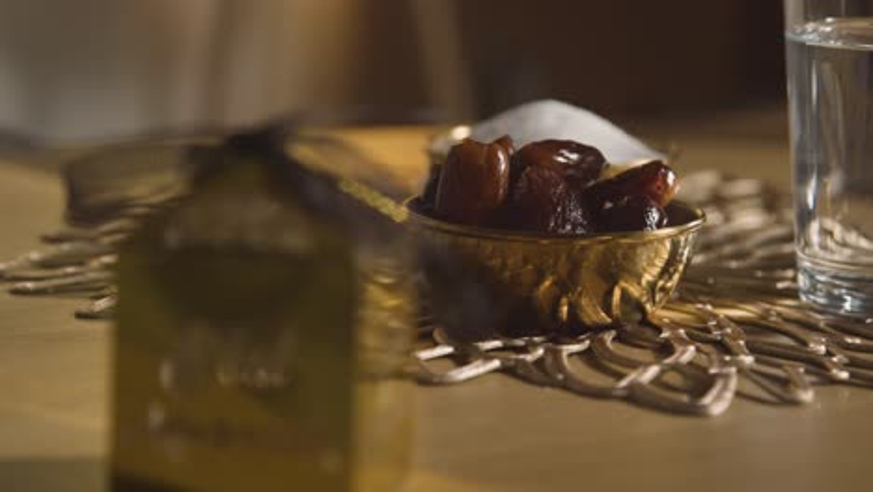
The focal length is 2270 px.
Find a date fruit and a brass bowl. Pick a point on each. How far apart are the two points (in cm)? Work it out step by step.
Date fruit: at (635, 185), depth: about 92.0 cm
Brass bowl: at (547, 276), depth: about 90.4 cm
Difference across the image: about 5.2 cm
Depth difference = 92.0 - 90.4 = 1.6 cm
Distance = sqrt(difference across the image^2 + depth difference^2) = sqrt(5.2^2 + 1.6^2) = 5.4 cm
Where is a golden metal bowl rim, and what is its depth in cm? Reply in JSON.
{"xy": [564, 237], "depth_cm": 89.6}
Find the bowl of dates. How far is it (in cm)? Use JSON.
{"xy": [549, 237], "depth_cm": 89.4}
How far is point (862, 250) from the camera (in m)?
0.970
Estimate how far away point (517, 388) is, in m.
0.860
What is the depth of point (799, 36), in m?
0.988
